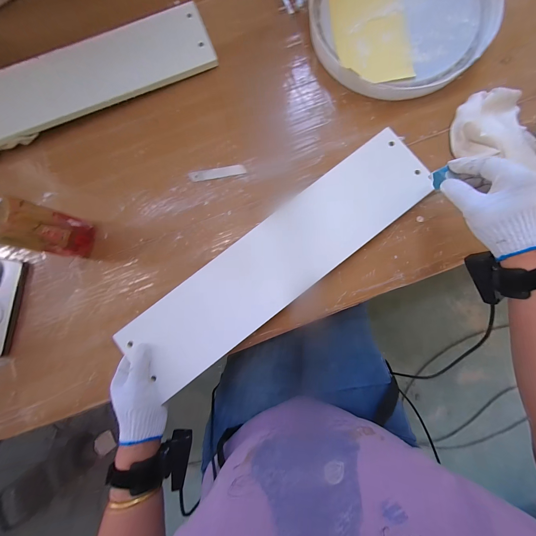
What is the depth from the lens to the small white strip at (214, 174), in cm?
41.5
